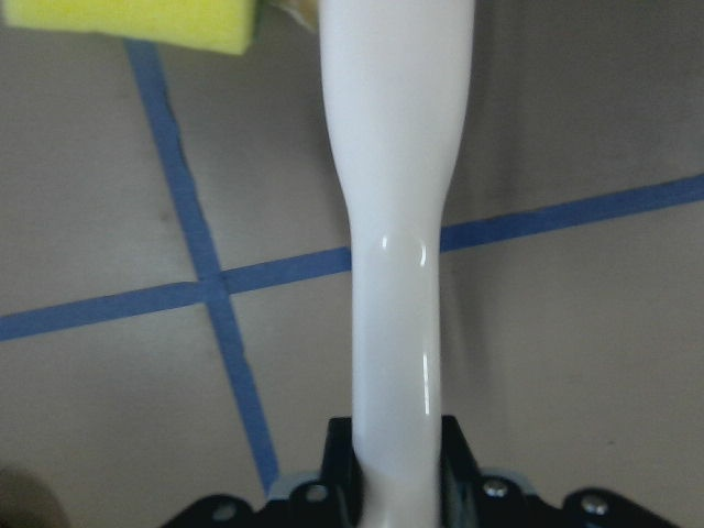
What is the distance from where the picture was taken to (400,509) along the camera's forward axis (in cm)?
13.0

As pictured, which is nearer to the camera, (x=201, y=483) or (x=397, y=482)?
(x=397, y=482)

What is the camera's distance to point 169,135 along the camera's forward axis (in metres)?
0.179

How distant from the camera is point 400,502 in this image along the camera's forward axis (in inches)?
5.11

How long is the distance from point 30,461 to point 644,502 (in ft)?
0.916

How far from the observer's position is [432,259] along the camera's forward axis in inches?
5.26

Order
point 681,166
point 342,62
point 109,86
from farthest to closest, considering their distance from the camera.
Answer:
point 681,166 → point 109,86 → point 342,62

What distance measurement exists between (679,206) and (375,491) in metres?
0.161

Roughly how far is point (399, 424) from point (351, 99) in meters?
0.082

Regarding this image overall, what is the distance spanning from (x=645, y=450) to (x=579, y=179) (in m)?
0.133

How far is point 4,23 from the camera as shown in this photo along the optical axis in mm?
165

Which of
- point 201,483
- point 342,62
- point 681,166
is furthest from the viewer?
point 201,483

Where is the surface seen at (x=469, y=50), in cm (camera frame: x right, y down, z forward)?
(3.0, -5.6, 13.3)

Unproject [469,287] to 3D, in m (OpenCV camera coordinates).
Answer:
(0.046, 0.009, 0.204)

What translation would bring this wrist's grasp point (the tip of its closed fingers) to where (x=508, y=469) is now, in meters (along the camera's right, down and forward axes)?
(0.058, 0.035, 0.072)

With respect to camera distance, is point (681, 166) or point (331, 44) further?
point (681, 166)

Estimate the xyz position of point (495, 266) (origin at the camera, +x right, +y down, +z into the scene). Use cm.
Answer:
(5.6, 0.0, 20.1)

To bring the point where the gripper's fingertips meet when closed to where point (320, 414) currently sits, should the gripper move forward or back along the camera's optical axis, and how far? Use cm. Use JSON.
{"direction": "forward", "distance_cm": 5.7}

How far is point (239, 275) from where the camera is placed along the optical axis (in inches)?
7.73

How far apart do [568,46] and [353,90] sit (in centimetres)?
9.8

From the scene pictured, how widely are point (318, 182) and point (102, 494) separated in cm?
16.7

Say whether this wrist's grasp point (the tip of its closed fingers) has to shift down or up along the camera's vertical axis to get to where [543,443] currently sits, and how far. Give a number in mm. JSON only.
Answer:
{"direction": "down", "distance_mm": 22}

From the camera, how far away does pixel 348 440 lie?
0.142 metres

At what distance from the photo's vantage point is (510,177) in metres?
0.191

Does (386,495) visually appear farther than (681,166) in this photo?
No

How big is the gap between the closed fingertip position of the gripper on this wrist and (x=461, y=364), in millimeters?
65

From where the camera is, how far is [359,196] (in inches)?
5.17
